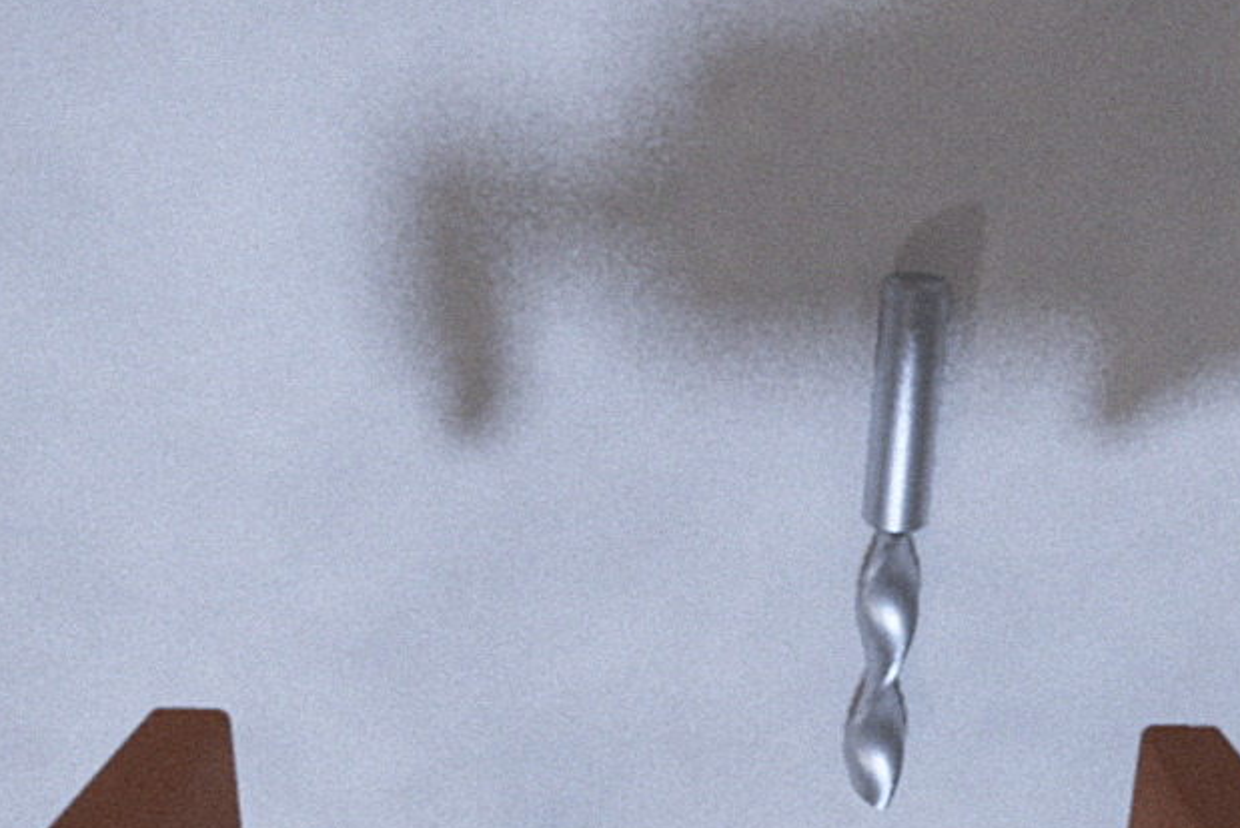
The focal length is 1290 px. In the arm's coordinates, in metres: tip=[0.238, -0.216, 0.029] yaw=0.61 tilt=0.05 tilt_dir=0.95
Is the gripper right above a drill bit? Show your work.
Drill bit: pixel (896, 514)
Spot straight below the gripper: (667, 496)
Error right in the picture: about 0.039 m
Error up in the picture: about 0.001 m
Picture right, in the arm's axes = (cos(yaw), sin(yaw)) = (cos(0.61), sin(0.61)) = (0.820, 0.573)
Picture up, in the arm's axes = (-sin(yaw), cos(yaw)) = (-0.573, 0.820)
Move = error right * picture right + error up * picture up = 0.039 * (0.820, 0.573) + 0.001 * (-0.573, 0.820) = (0.031, 0.023) m
Target = tip + move = (0.238, -0.216) + (0.031, 0.023) = (0.269, -0.193) m
Length of the move = sqrt(0.031^2 + 0.023^2) = 0.039 m
Lined up (within 0.02 m)? 0.039 >= 0.02, so no
